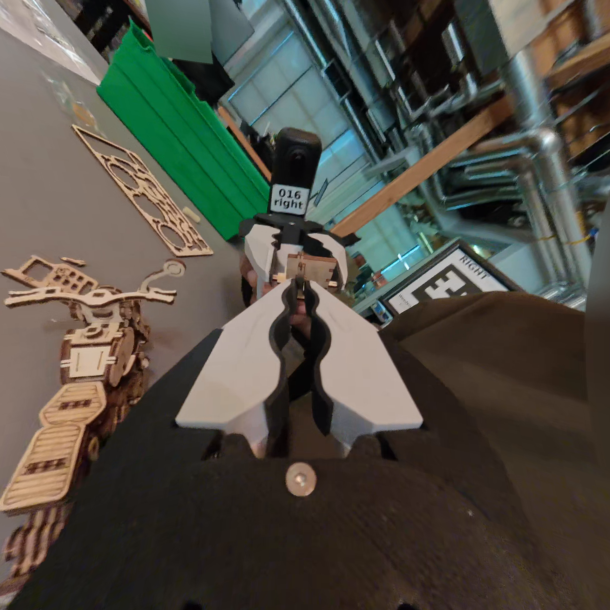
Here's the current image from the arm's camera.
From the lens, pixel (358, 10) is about 3.4 metres away.
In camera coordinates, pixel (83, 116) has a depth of 0.3 metres.
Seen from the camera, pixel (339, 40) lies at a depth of 4.1 metres.
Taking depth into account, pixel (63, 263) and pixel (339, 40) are 5.8 metres apart.
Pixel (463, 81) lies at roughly 2.3 metres from the camera.
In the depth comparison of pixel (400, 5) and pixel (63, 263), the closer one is pixel (63, 263).
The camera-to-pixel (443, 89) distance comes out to 3.2 metres.
